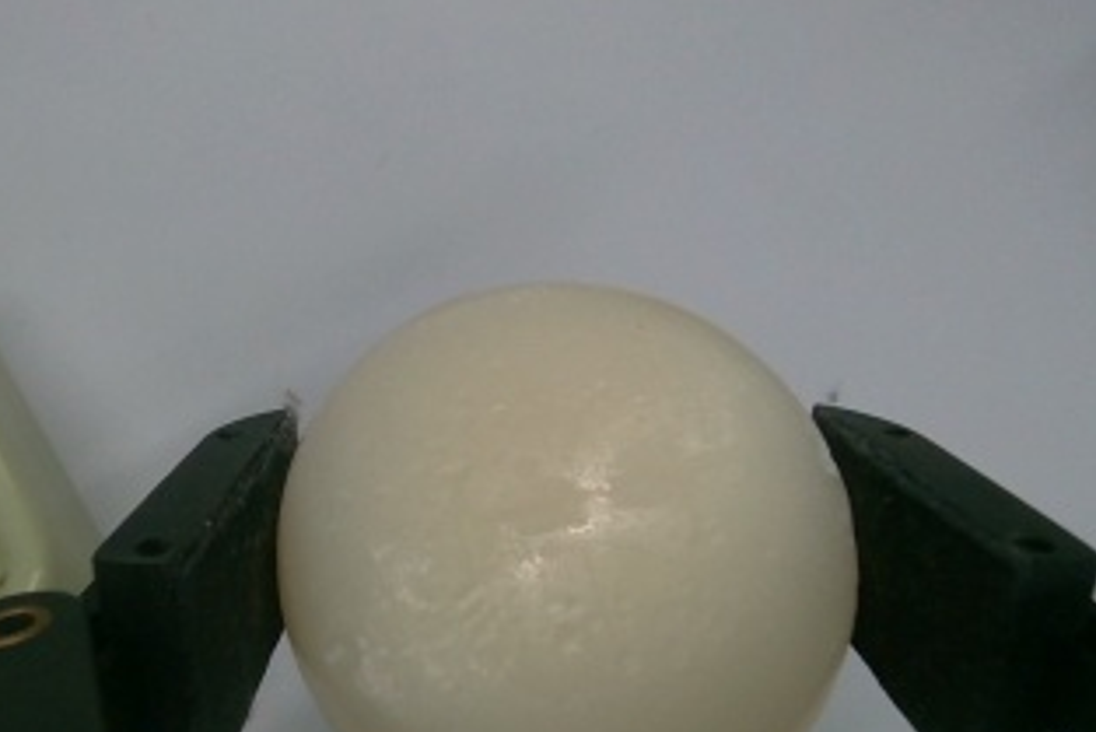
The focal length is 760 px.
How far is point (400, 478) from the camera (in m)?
0.078
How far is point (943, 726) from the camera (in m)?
0.074
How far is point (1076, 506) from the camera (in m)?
0.169
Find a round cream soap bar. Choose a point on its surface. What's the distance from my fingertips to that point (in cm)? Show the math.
Where the fingertips would meet: at (537, 464), depth ≈ 11.4 cm
Round cream soap bar: at (569, 548), depth ≈ 7.2 cm
Ahead = object depth - fingertip depth = 7.2 - 11.4 = -4.2 cm
Right of the fingertips ≈ 0.0 cm
Down from the fingertips ≈ 0.5 cm
Straight-line distance = √(ahead² + right² + down²) = √((-4.2)² + 0.0² + 0.5²) = 4.2 cm
